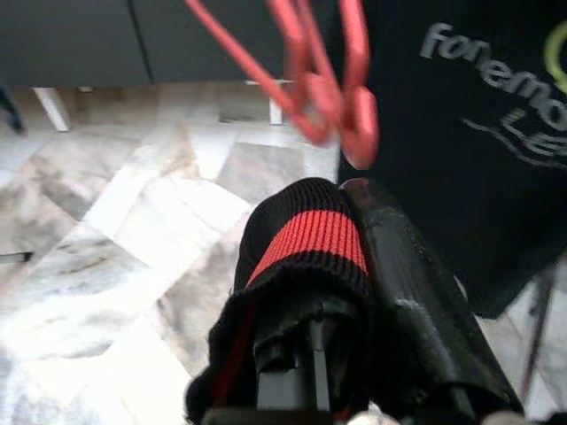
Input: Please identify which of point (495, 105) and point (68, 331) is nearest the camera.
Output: Point (495, 105) is in front.
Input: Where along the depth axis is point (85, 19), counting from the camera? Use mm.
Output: That's 874 mm.
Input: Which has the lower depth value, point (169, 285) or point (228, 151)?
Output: Point (169, 285) is closest.
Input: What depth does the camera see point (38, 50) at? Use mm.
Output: 929 mm from the camera.
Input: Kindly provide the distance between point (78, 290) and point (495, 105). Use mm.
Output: roughly 915 mm
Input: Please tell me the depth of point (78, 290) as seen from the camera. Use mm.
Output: About 856 mm from the camera.
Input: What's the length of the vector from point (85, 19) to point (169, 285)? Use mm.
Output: My estimate is 684 mm.
